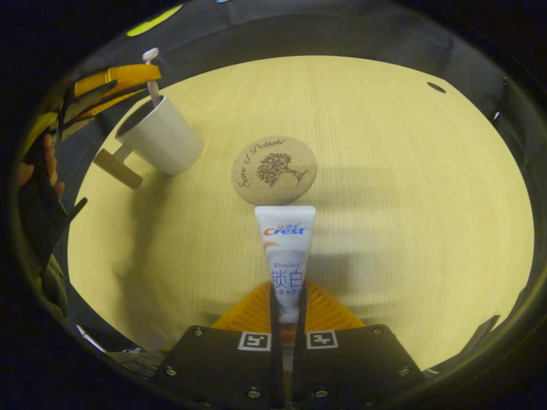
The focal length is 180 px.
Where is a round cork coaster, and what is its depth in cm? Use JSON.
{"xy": [276, 164], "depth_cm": 15.8}
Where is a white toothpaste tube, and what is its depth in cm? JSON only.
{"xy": [285, 221], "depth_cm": 12.8}
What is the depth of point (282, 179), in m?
0.154
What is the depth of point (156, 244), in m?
0.157
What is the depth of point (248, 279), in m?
0.136
